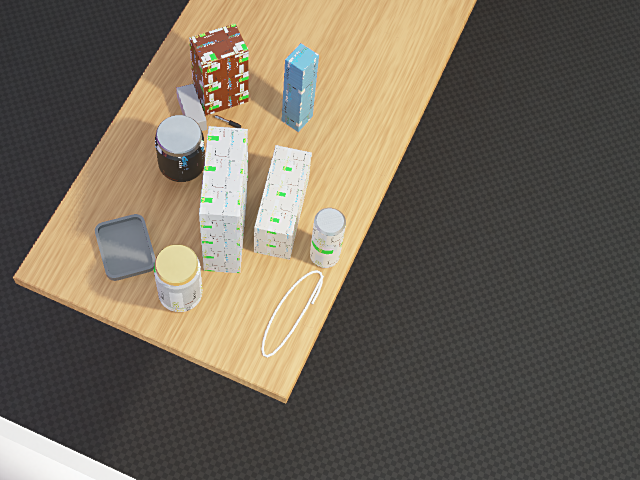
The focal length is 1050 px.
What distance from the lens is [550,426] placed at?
93.53 inches

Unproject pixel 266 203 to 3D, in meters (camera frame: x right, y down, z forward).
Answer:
(-0.091, -0.062, 1.779)

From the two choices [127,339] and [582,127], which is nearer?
[127,339]

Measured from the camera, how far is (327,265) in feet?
5.99

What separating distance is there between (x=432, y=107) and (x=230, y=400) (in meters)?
0.94

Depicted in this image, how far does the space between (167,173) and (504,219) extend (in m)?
1.03

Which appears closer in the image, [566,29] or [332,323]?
[332,323]

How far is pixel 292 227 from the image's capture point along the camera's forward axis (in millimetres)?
1762

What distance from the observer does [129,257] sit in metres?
1.82

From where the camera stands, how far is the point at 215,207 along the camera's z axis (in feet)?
5.37

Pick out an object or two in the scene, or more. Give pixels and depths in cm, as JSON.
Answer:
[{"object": "box", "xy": [224, 199], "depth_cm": 164.3}]

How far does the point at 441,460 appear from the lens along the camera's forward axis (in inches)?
91.53

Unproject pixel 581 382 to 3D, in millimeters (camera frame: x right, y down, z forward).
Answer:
(605, 330, 2427)

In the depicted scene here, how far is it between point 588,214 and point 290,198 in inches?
43.62

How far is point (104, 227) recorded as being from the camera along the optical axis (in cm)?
184.4

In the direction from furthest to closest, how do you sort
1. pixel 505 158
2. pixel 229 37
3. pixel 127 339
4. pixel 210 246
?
pixel 505 158 → pixel 127 339 → pixel 229 37 → pixel 210 246

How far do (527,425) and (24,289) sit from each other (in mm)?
1198

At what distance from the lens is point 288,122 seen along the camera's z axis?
195.4 centimetres
